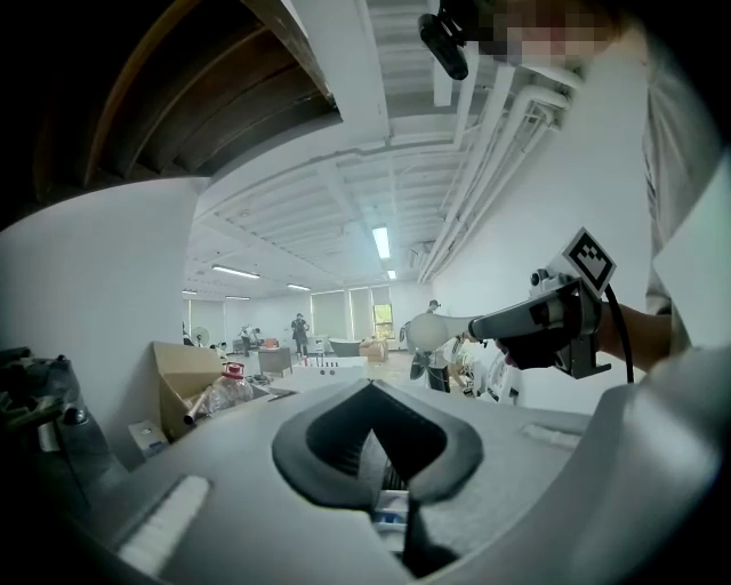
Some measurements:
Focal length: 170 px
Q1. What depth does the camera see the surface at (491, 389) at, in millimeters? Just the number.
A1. 1530

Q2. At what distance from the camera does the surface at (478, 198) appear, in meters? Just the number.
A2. 1.321

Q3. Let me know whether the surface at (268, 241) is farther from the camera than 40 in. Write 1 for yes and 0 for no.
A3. 1

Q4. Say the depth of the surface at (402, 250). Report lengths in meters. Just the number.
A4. 3.582

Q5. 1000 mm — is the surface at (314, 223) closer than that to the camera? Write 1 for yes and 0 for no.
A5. 0

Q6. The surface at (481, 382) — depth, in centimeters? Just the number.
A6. 196.6

